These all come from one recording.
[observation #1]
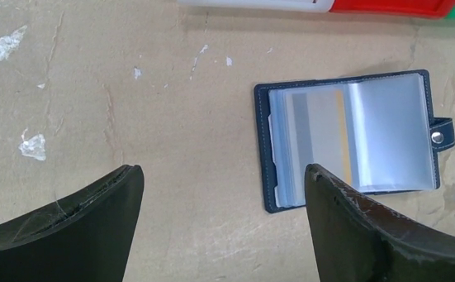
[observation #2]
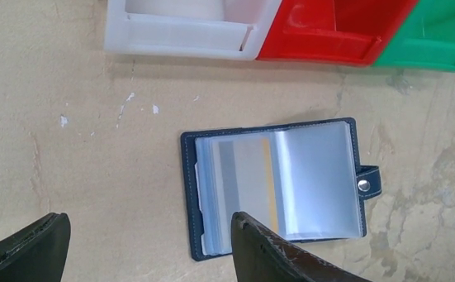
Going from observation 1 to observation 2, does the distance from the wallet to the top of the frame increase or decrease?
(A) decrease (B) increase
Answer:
B
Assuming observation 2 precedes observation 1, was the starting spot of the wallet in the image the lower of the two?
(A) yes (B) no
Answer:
A
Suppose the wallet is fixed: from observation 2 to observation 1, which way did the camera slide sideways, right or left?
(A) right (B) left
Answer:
B
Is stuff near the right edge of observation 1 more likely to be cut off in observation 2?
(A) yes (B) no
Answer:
B
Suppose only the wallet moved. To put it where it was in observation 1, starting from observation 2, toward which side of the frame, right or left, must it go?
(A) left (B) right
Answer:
B
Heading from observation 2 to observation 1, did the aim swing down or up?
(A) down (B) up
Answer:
A
